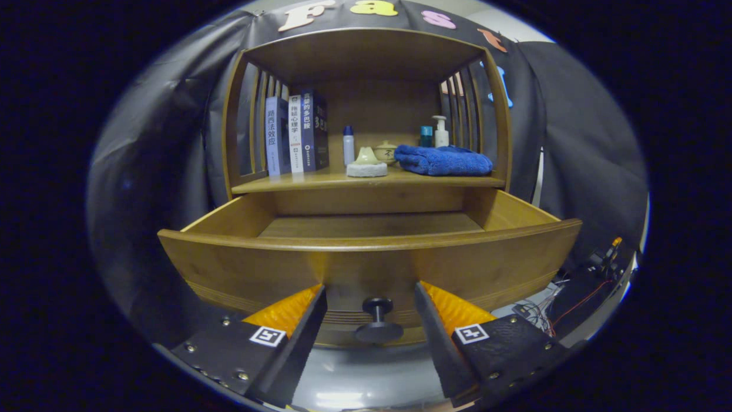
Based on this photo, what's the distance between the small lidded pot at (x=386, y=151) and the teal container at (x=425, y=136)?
5.7in
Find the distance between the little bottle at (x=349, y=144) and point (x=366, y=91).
10.4in
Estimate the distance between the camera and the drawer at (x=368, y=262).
5.2in
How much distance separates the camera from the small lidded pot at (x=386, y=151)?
20.4in
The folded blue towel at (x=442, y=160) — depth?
12.8in
